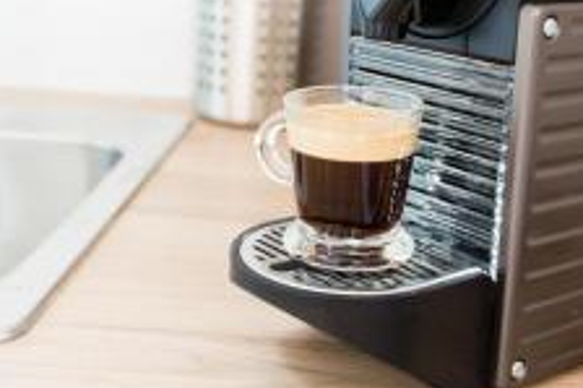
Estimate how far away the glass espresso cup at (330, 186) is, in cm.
55.2
